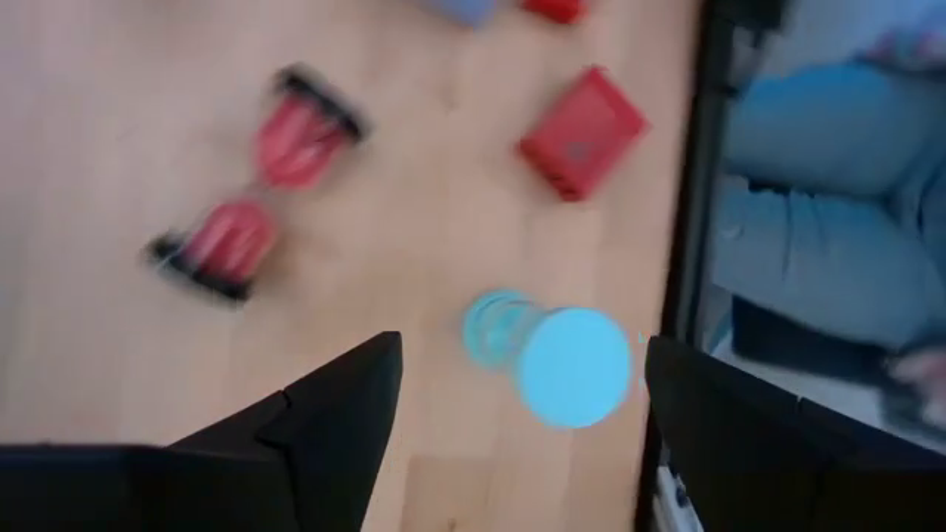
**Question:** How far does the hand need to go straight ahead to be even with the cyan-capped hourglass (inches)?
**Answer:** 2 inches

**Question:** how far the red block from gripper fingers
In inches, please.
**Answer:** 7 inches

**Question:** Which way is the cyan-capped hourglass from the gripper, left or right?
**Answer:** right

